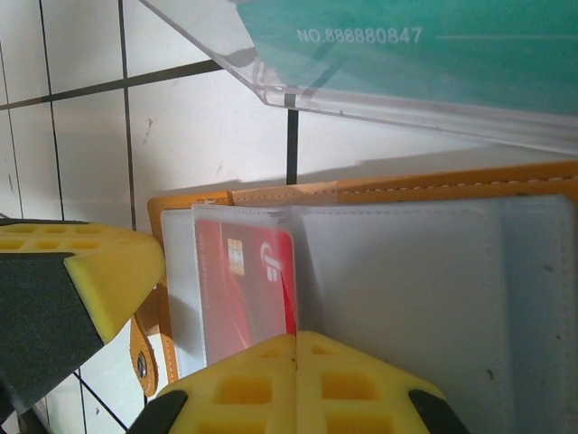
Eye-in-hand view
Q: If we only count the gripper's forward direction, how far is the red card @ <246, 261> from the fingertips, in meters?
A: 0.021 m.
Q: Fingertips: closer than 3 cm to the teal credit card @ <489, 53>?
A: No.
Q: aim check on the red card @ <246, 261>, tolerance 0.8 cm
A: No.
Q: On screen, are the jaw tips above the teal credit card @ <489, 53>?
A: No.
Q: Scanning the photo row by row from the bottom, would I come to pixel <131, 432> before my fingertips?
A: Yes.
